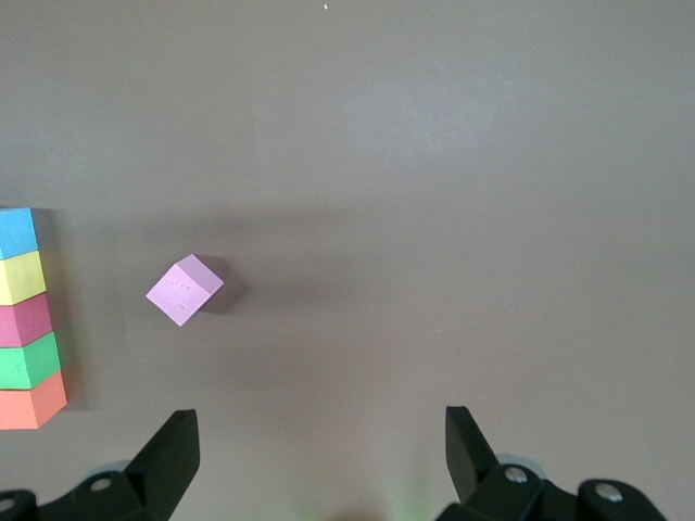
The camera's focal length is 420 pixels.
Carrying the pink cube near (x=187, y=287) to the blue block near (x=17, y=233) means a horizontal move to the left in the frame.
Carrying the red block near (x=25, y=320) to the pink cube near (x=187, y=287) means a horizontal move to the right in the frame.
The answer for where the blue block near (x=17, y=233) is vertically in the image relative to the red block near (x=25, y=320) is up.
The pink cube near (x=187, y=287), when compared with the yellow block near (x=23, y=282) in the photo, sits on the right.
